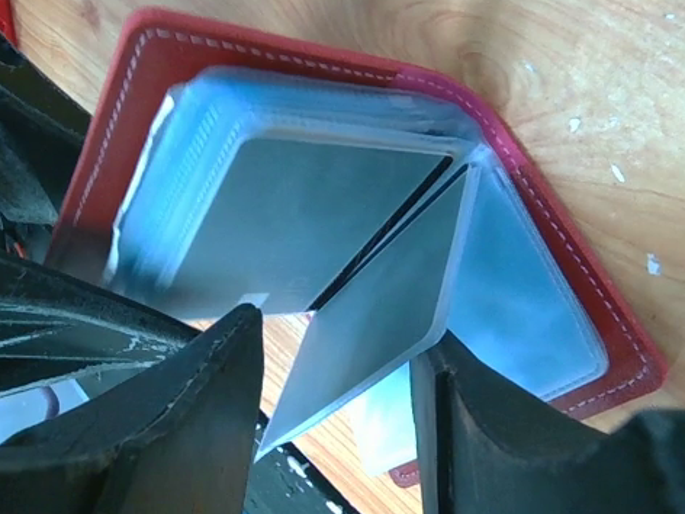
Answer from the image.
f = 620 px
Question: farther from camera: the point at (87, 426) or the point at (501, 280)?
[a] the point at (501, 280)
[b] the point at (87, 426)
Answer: a

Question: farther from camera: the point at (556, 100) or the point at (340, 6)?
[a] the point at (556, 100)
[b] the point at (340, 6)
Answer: b

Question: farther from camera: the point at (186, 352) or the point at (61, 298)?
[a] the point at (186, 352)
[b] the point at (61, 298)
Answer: b

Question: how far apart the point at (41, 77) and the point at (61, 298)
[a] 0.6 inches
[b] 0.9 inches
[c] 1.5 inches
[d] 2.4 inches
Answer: d

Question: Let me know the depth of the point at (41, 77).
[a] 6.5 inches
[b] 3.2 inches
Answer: a

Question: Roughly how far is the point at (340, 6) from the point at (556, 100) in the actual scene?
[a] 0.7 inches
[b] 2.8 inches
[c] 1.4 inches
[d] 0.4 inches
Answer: b

